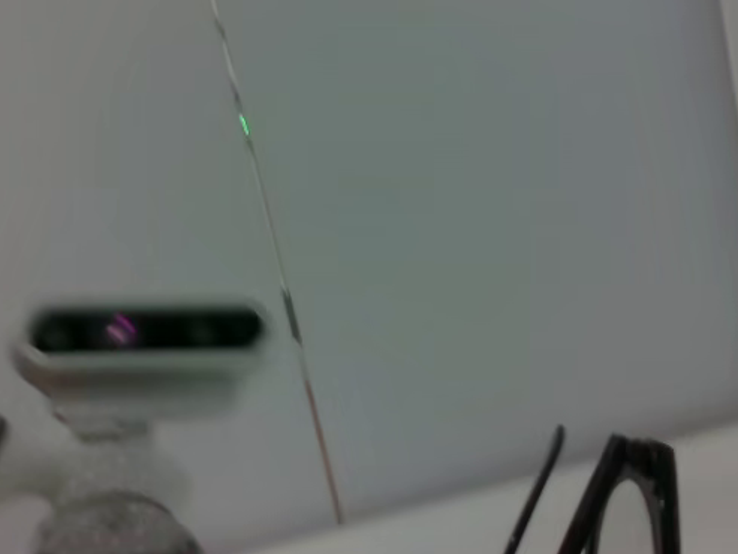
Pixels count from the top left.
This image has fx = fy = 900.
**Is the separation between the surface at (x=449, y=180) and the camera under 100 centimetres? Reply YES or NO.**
YES

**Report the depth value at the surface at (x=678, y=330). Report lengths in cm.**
77.7 centimetres

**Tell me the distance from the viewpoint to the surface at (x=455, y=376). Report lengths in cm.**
74.7 centimetres

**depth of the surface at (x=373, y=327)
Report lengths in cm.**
72.4 centimetres

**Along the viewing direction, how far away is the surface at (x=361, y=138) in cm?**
69.3 centimetres

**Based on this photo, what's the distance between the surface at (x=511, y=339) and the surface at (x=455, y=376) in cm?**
5.5 centimetres

